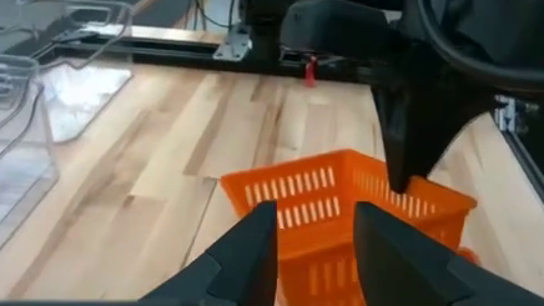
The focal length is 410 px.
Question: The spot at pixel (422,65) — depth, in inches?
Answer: about 8.7 in

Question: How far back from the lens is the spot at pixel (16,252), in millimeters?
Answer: about 368 mm

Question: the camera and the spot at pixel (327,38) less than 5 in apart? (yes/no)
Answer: no

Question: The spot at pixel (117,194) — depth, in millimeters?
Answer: about 433 mm

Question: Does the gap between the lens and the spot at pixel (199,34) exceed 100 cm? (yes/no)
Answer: no

